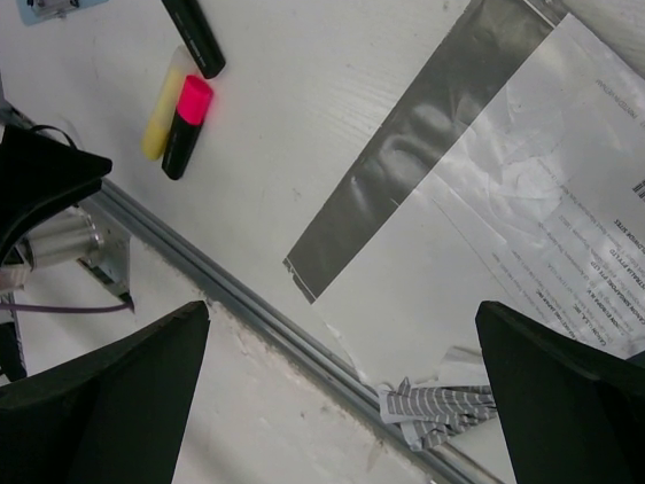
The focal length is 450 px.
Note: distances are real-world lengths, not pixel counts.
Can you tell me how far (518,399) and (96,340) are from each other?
2.357ft

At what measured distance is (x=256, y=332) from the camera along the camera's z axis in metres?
0.429

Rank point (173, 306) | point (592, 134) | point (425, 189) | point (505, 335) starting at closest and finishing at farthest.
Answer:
point (505, 335) → point (592, 134) → point (425, 189) → point (173, 306)

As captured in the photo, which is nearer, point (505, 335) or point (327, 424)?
point (505, 335)

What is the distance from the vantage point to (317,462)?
42.4 cm

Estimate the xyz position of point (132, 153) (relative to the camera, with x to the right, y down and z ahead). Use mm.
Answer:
(-201, -94, 487)

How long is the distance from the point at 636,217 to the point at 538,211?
4.3cm

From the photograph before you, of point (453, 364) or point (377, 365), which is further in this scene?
point (377, 365)

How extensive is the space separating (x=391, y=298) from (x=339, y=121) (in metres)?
0.125

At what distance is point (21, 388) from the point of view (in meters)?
0.083

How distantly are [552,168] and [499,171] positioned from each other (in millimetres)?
27

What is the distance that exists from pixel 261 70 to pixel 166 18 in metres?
0.120

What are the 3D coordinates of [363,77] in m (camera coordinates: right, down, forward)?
(0.026, -0.104, 0.283)

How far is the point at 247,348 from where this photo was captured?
445 millimetres

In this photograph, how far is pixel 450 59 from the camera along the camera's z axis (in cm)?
23.9

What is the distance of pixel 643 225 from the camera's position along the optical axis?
0.190 metres

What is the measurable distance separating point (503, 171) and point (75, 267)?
64.1 centimetres

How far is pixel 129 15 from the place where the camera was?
1.394 ft

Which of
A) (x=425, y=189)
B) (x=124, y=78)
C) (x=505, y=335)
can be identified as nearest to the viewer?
(x=505, y=335)

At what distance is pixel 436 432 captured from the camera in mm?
303

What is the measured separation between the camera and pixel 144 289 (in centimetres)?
55.4

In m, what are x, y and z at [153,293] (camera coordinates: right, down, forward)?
(-0.199, 0.060, 0.541)

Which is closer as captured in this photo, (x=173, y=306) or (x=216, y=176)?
(x=216, y=176)
